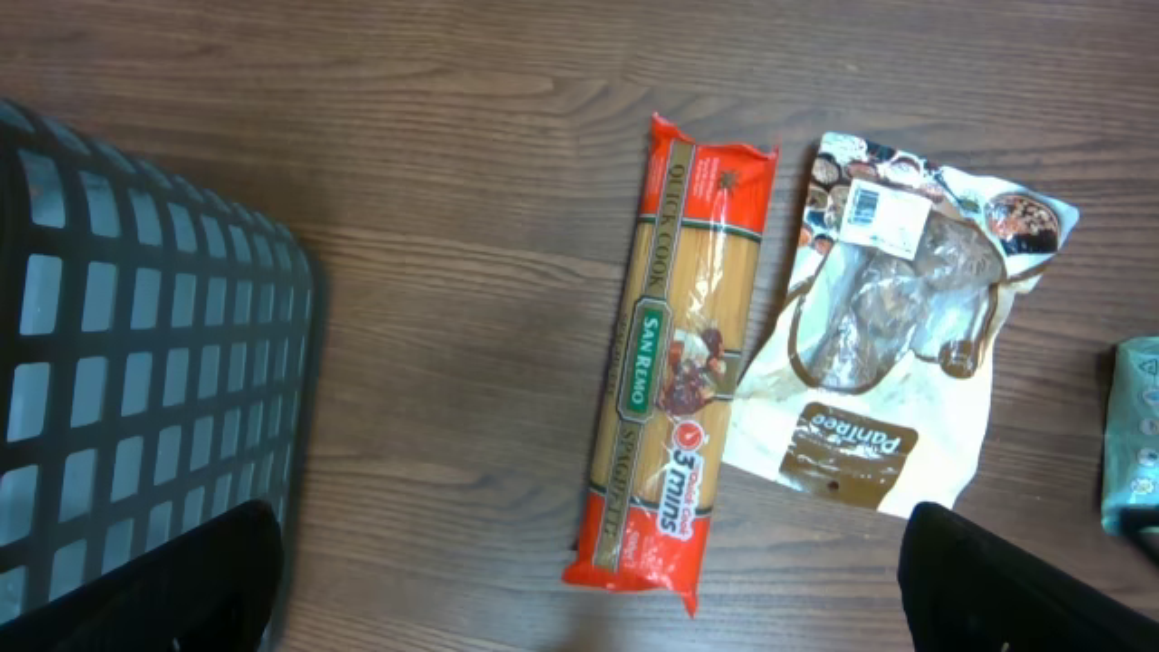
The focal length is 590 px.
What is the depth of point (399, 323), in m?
0.426
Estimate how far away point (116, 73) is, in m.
0.446
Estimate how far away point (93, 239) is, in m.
0.209
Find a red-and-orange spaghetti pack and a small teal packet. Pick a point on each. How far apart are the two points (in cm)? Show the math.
Red-and-orange spaghetti pack: at (674, 370), depth: about 36.9 cm
Small teal packet: at (1132, 410), depth: about 36.0 cm
Difference in the image plane: about 28.4 cm
Depth difference = 36.9 - 36.0 = 0.9 cm
Straight-line distance = sqrt(difference in the image plane^2 + depth difference^2) = sqrt(28.4^2 + 0.9^2) = 28.4 cm
